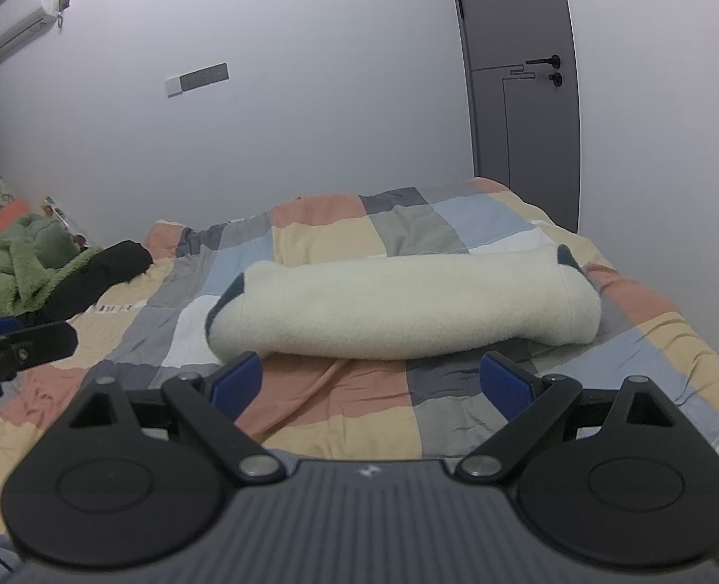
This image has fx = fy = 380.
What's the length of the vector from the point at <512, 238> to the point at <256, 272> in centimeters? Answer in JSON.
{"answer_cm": 47.9}
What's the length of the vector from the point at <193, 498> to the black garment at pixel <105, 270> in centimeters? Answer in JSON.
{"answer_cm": 98.4}
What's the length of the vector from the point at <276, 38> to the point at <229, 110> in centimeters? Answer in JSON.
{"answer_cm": 45.7}
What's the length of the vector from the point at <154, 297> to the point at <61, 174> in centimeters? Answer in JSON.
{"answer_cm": 176.5}
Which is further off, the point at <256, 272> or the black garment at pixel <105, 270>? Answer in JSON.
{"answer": "black garment at pixel <105, 270>"}
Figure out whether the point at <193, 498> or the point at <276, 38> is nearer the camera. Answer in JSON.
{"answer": "point at <193, 498>"}
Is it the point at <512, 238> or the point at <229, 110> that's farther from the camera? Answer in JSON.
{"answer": "point at <229, 110>"}
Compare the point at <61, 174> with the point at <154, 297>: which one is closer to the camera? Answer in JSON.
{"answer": "point at <154, 297>"}
